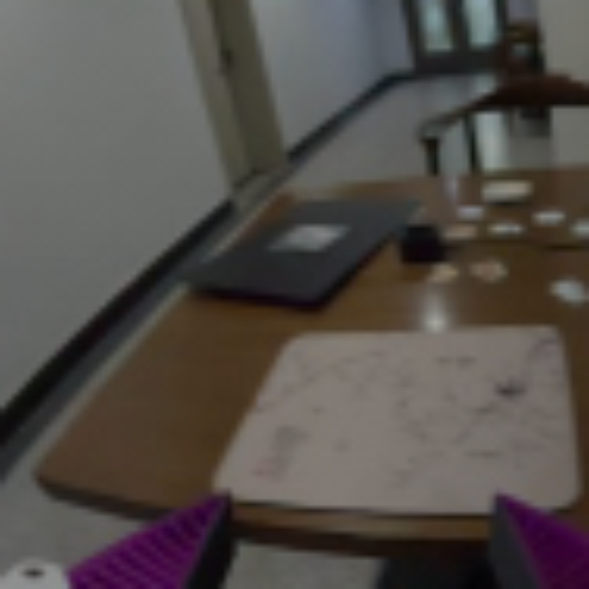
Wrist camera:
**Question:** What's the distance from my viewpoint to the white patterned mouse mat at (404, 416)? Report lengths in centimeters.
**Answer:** approx. 42 cm

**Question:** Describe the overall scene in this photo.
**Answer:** A brown wooden table stands beside a pale wall, holding a pale mat with dark markings, a flat dark object with a light patch, and a scattering of small items. Purple and black gripper fingers show at the bottom edge. Behind the table are a wooden chair and a hallway leading to doors.

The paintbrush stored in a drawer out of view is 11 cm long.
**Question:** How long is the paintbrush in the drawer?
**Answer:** 11 cm

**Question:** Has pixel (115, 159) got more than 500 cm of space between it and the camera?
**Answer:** no

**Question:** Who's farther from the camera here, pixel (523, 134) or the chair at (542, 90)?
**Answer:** pixel (523, 134)

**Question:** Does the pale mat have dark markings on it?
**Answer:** Yes, it does.

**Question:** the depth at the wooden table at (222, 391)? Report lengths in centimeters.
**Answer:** approx. 51 cm

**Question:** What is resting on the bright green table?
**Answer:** The table is brown, not green.

